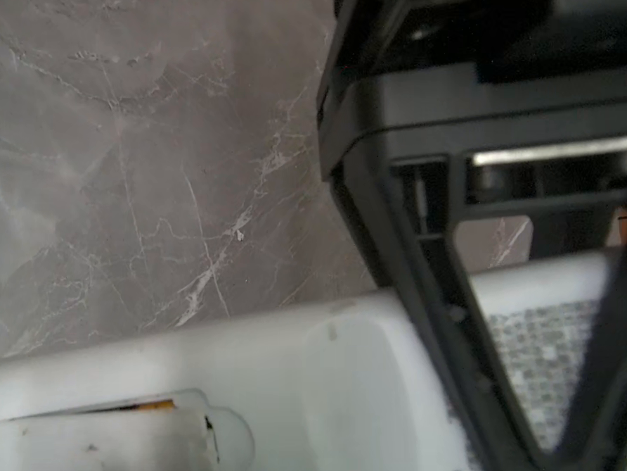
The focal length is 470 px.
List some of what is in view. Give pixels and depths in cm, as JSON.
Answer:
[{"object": "batteries", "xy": [157, 407], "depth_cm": 10.5}, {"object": "white remote control", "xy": [273, 368], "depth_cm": 10.8}]

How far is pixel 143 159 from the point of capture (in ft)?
1.04

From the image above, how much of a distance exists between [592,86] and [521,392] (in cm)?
5.6

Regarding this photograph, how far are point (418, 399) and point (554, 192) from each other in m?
0.05

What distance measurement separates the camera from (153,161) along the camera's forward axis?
0.32m

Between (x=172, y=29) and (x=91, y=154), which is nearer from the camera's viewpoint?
(x=91, y=154)

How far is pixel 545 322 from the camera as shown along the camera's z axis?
0.361 feet

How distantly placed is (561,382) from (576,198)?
36 millimetres

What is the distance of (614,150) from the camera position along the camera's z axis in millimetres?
95

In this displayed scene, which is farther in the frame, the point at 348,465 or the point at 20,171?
the point at 20,171

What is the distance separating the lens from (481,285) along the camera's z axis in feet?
0.37

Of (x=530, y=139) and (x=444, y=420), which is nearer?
(x=530, y=139)

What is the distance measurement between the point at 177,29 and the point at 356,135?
309 mm

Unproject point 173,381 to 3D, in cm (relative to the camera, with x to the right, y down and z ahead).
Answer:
(-3.3, 3.2, 10.6)

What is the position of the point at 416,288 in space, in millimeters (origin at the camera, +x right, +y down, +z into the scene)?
(18, 9, 98)

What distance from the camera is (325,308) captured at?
0.11 meters

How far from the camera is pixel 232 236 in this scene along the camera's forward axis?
0.35m

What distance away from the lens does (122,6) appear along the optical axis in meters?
0.32
